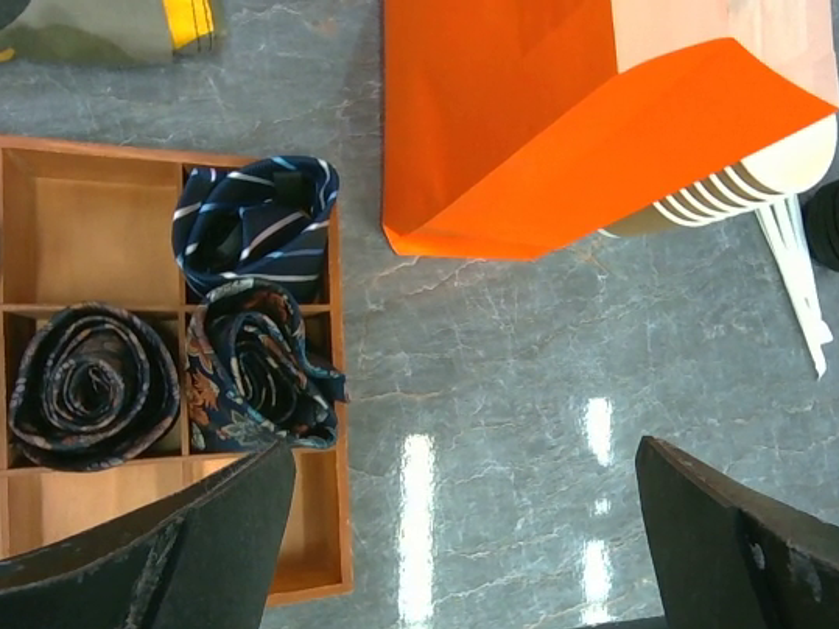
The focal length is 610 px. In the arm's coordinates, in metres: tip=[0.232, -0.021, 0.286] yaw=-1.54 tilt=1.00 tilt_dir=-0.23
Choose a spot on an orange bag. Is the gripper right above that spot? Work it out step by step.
Orange bag: pixel (542, 117)
Going straight down, the gripper lands at: (326, 434)
Gap right in the picture ≈ 0.057 m
Gap up in the picture ≈ 0.125 m
Picture right, in the arm's axes = (cos(yaw), sin(yaw)) = (cos(-1.54), sin(-1.54)) = (0.031, -1.000)
Picture up, in the arm's axes = (-sin(yaw), cos(yaw)) = (1.000, 0.031)
Move = gap right × picture right + gap up × picture up = 0.057 × (0.031, -1.000) + 0.125 × (1.000, 0.031) = (0.127, -0.053) m
New position = tip + move = (0.232, -0.021) + (0.127, -0.053) = (0.359, -0.074) m
Distance to move = √(0.127² + (-0.053)²) = 0.138 m
Lined up (within 0.02 m)? 0.138 ≥ 0.02, so no
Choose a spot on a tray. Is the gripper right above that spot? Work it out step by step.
Tray: pixel (84, 209)
Going straight down, the gripper lands at: (326, 434)
Gap right in the picture ≈ -0.136 m
Gap up in the picture ≈ 0.134 m
Picture right, in the arm's axes = (cos(yaw), sin(yaw)) = (cos(-1.54), sin(-1.54)) = (0.031, -1.000)
Picture up, in the arm's axes = (-sin(yaw), cos(yaw)) = (1.000, 0.031)
Move = gap right × picture right + gap up × picture up = -0.136 × (0.031, -1.000) + 0.134 × (1.000, 0.031) = (0.130, 0.140) m
New position = tip + move = (0.232, -0.021) + (0.130, 0.140) = (0.362, 0.119) m
Distance to move = √(0.130² + 0.140²) = 0.191 m
Lined up (within 0.02 m)? 0.191 ≥ 0.02, so no
